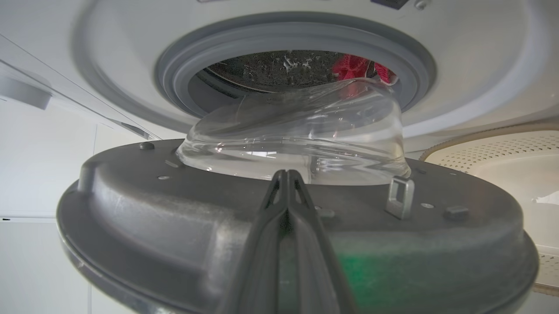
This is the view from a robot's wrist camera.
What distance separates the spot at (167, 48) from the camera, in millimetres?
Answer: 151
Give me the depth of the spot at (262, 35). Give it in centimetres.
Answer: 12.3
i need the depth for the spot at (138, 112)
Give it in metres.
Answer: 0.308
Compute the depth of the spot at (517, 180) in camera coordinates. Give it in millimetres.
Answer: 308
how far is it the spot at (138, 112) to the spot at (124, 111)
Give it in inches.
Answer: 0.7
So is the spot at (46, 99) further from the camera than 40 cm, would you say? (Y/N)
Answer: N
